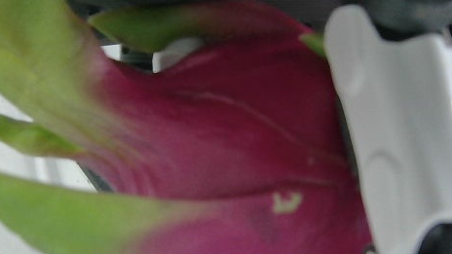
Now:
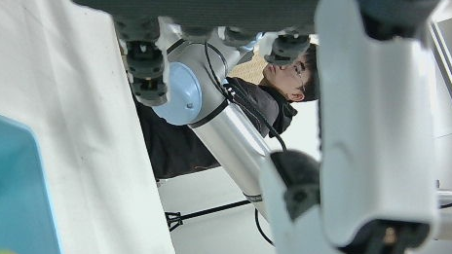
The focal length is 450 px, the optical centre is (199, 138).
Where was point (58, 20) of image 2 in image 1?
hidden
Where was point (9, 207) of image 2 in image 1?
out of view
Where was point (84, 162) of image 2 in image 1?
out of view
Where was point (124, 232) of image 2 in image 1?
out of view
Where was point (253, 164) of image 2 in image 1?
out of view
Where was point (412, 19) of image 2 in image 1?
on the gripper
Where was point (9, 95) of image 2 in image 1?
out of view
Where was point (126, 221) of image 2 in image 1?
out of view
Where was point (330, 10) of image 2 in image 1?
on the gripper
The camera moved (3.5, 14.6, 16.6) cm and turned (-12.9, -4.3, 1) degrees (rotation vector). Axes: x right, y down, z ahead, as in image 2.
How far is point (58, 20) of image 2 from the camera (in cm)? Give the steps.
Match in image 1: hidden, so can't triangulate
Depth by eye: about 85.5 cm
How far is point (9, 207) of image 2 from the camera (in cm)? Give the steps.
Match in image 1: out of view, so can't triangulate
Depth by eye: about 32.1 cm
